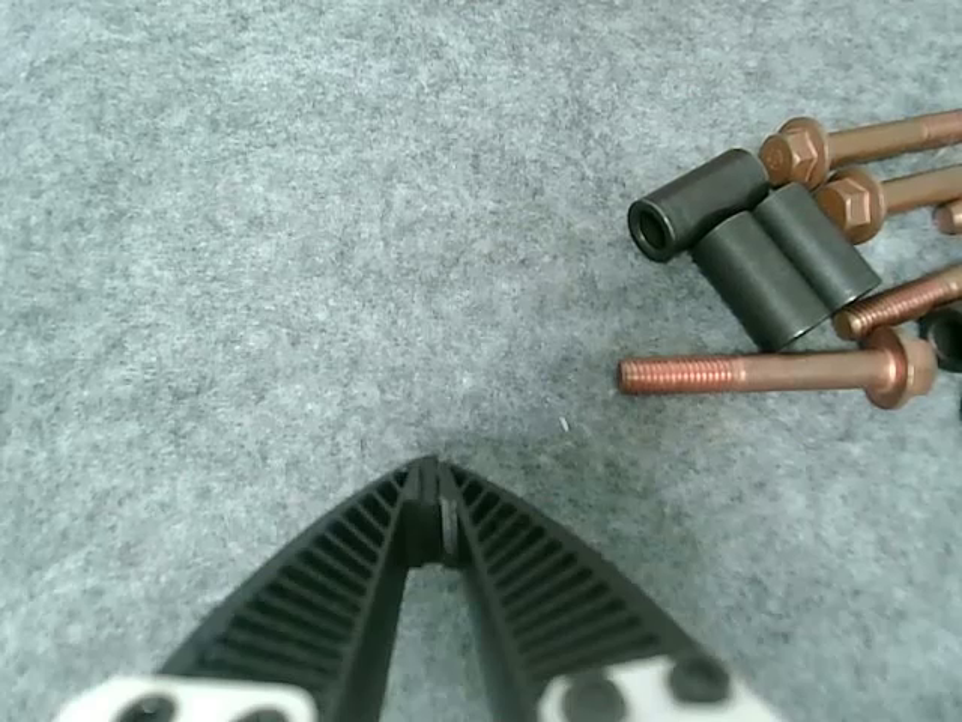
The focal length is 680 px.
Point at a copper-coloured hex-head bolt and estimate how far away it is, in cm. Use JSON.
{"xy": [893, 367], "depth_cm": 16.3}
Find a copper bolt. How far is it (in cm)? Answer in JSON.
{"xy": [907, 301], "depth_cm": 17.7}
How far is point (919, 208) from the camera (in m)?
0.196
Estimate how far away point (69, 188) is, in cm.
18.2
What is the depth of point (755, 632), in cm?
15.5
